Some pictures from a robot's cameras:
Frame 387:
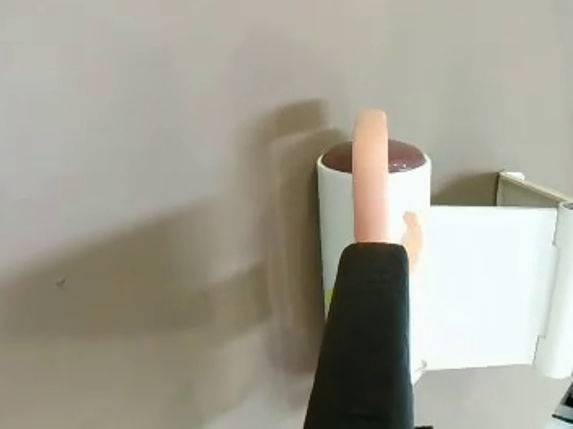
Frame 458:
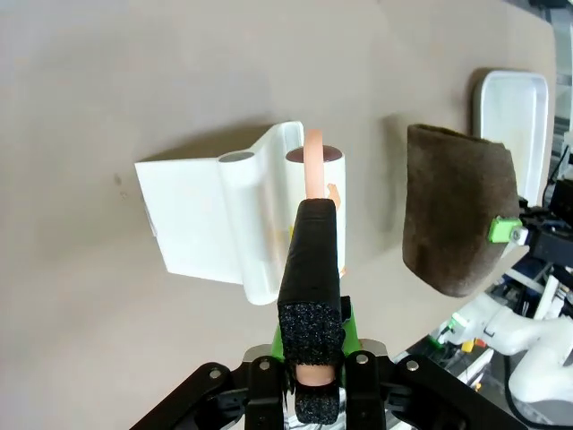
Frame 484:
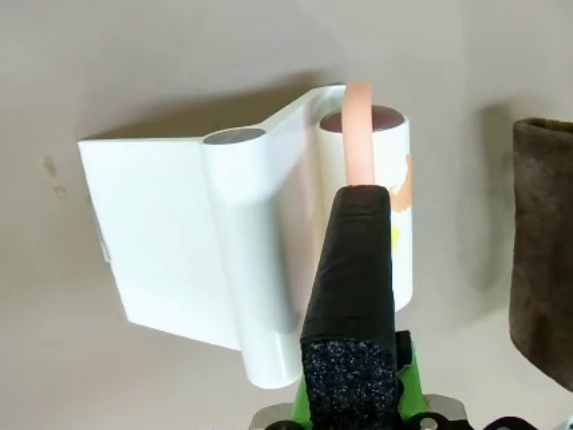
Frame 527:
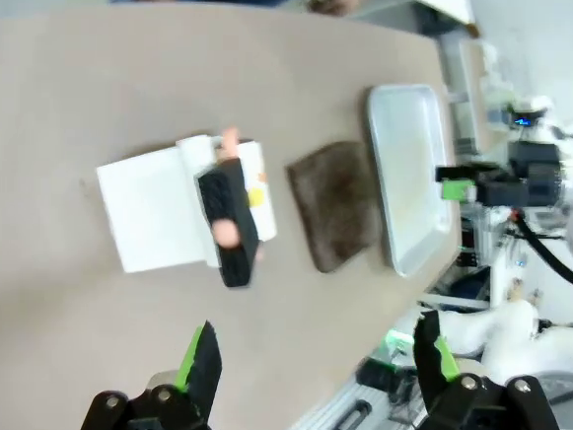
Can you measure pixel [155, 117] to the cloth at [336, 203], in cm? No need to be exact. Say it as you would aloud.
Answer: twenty-eight centimetres
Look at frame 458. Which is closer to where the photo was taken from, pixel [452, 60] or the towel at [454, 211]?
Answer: the towel at [454, 211]
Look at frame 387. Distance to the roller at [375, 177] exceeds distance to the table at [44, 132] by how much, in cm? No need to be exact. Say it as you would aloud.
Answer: four centimetres
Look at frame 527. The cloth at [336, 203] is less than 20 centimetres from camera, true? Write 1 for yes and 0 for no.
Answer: 0
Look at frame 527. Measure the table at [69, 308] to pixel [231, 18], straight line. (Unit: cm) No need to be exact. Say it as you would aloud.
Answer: thirty-seven centimetres
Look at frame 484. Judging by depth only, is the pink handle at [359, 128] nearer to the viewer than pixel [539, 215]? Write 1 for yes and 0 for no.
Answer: 1
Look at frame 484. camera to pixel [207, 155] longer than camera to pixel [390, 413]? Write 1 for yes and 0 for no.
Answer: 1
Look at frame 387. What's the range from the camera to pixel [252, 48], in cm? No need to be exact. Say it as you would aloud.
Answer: twenty centimetres
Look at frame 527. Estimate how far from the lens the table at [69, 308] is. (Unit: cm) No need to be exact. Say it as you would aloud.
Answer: twenty-eight centimetres
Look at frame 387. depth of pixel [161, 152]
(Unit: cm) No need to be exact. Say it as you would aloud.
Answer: eighteen centimetres
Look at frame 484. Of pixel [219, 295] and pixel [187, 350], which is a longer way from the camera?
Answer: pixel [187, 350]
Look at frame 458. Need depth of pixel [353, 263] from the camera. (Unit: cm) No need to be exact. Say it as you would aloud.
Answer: thirty-nine centimetres
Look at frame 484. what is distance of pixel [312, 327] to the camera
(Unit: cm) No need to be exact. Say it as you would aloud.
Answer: ten centimetres
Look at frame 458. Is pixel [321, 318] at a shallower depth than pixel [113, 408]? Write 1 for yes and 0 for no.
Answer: 1
